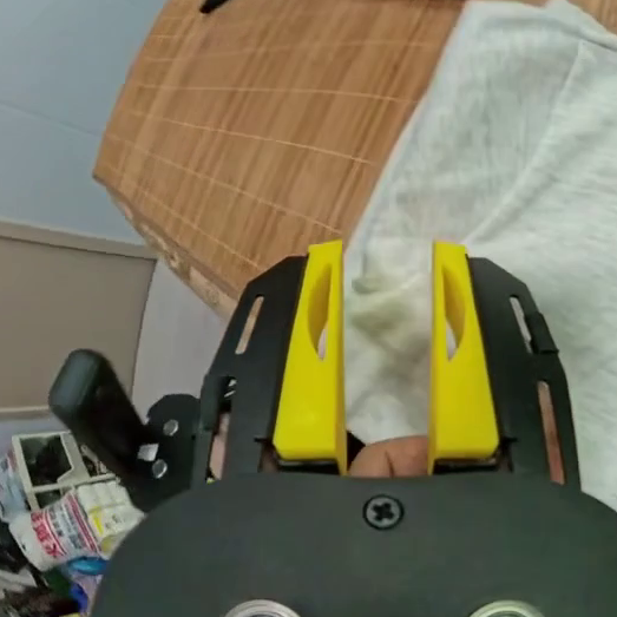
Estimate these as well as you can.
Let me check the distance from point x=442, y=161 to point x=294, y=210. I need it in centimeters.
I get 17.8 centimeters.
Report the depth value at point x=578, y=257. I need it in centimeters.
Around 13.8 centimeters.
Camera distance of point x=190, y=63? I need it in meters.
Somewhere near 0.555 meters.
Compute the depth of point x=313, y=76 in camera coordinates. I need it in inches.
It's 12.8 inches away.
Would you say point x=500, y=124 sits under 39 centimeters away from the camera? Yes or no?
Yes.
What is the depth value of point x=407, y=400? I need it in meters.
Estimated at 0.190 meters.
